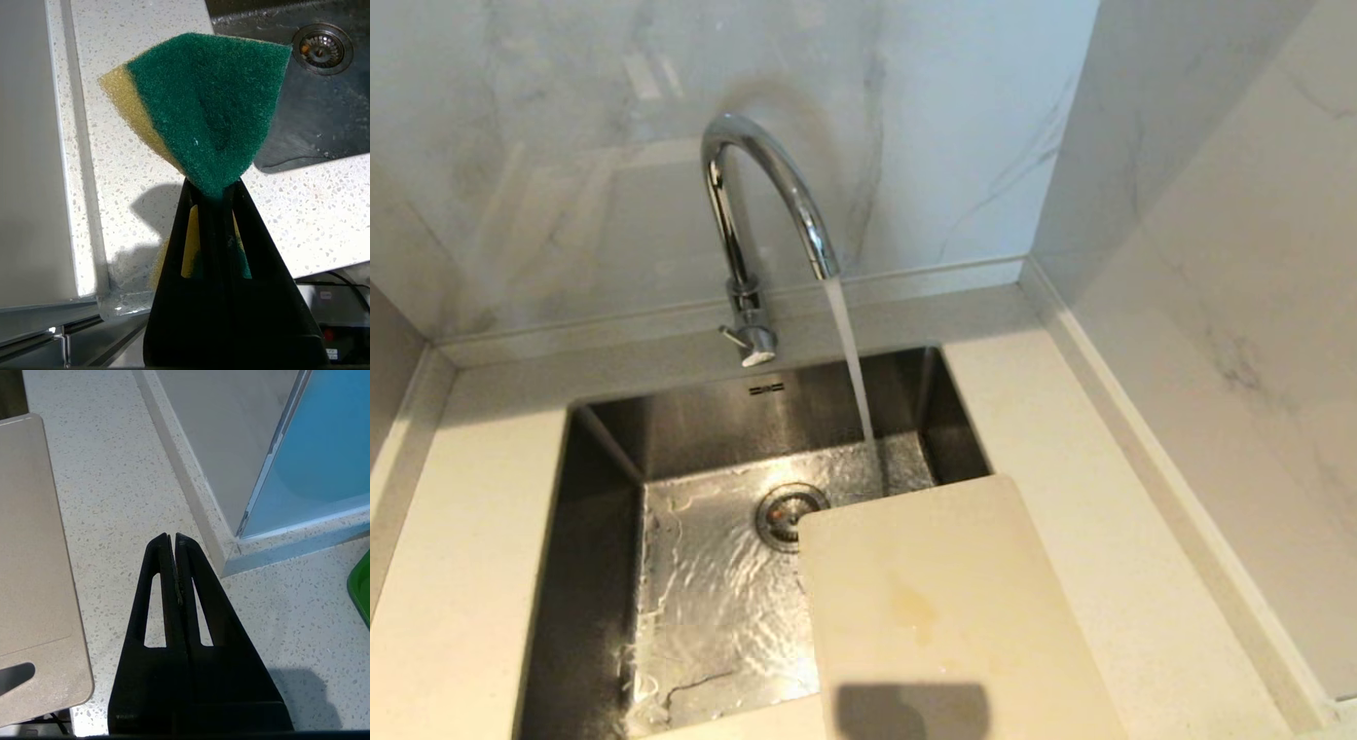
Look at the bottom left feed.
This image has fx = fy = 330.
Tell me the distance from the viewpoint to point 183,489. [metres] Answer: Roughly 0.396 m.
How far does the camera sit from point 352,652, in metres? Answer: It's 0.329 m away.
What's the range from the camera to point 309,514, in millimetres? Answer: Estimated at 324 mm.
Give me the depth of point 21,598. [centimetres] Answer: About 32.7 cm.
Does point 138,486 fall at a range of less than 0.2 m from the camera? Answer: No
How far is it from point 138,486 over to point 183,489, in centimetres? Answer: It's about 5.5 cm.
